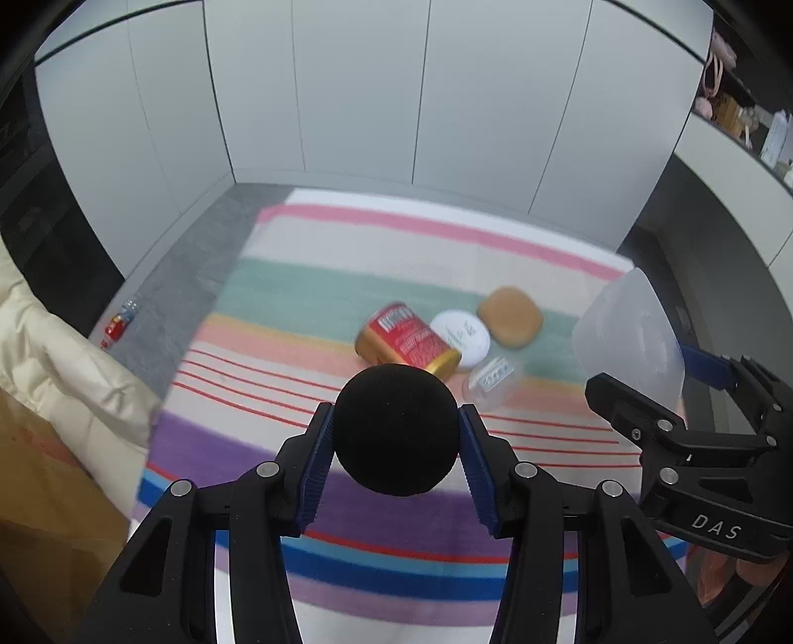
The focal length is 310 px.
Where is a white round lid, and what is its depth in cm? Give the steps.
Position in the image: (460, 333)
Endpoints: (446, 310), (482, 362)
Size in the image = √((482 - 446)² + (362 - 310)²) = 63 px
True size ≈ 5.7 cm
Depth = focal length × true size / size in the image = 310 × 5.7 / 63 = 28.0 cm
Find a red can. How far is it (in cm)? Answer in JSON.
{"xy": [409, 342], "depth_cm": 21.0}
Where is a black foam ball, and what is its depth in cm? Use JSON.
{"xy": [395, 429], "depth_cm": 10.9}
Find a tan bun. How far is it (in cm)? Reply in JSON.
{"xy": [509, 316], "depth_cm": 27.4}
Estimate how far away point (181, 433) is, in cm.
20.6
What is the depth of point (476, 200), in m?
1.08
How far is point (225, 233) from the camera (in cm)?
103.4
